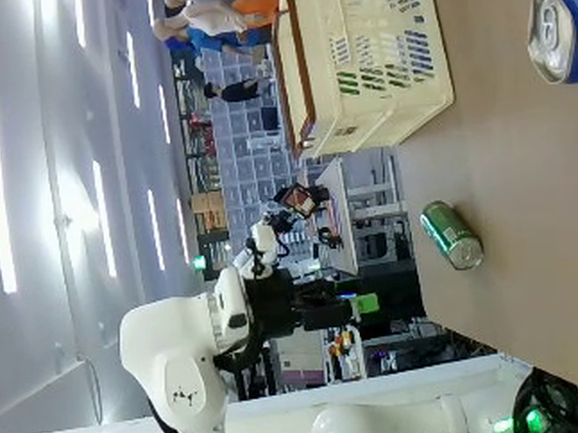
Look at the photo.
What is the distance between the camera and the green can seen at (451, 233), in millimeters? 895 mm.
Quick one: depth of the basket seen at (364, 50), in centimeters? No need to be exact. 84 cm.
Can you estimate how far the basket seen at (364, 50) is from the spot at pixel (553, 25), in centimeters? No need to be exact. 55 cm.
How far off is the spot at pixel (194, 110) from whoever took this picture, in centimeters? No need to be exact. 527 cm.
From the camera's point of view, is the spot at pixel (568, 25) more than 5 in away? Yes.
